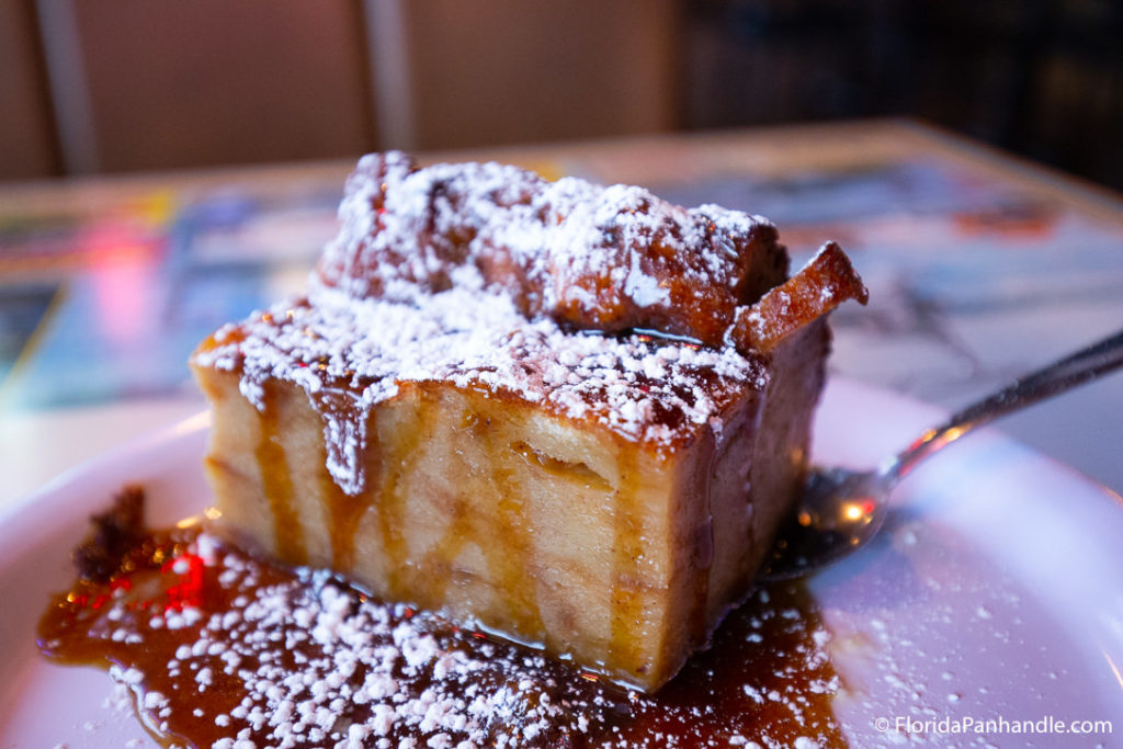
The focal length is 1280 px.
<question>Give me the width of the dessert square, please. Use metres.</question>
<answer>0.075 m</answer>
